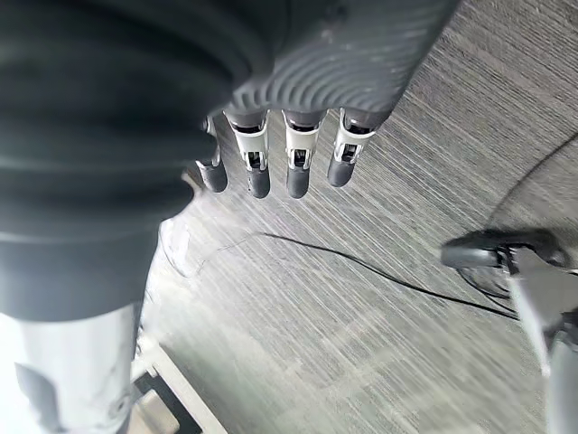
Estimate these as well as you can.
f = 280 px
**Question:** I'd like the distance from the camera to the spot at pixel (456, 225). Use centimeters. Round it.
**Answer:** 62 centimeters

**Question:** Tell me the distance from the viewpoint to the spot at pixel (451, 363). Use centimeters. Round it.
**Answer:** 75 centimeters

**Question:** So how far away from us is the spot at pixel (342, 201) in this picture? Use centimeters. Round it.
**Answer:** 76 centimeters

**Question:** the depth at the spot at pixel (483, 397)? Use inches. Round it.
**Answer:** 29 inches

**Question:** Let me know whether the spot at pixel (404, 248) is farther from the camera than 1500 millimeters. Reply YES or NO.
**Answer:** NO

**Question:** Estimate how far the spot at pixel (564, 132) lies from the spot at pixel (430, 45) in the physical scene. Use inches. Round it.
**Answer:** 23 inches

